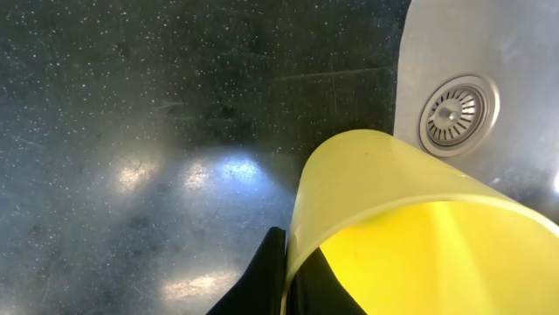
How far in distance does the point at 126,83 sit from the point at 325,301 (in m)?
0.11

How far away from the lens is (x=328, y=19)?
0.12 metres

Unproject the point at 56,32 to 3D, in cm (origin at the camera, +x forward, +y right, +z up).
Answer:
(10.7, -8.3, 4.8)

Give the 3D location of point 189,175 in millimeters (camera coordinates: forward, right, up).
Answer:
(136, -40, -8)

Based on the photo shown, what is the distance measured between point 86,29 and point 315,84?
0.10 meters

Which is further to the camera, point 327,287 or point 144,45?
point 144,45

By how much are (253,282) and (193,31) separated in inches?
3.87

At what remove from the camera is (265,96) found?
129mm

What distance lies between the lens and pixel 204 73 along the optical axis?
0.12m

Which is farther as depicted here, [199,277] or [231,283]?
[199,277]

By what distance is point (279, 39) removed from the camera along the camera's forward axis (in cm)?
12.2

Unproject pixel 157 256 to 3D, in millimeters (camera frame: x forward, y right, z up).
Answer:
(149, -61, -52)

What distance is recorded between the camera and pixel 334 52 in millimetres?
128

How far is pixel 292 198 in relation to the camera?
0.15 m

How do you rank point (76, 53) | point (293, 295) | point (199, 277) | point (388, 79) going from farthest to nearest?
point (199, 277) → point (388, 79) → point (76, 53) → point (293, 295)

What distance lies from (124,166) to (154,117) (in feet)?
0.09

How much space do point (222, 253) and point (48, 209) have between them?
8.5 centimetres

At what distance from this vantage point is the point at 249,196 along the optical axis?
145mm

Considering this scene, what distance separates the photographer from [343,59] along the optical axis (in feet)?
0.42

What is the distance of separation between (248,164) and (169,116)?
0.04 metres

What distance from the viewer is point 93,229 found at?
0.14 m

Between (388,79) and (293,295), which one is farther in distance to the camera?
(388,79)

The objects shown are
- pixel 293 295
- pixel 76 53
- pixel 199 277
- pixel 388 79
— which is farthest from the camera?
pixel 199 277
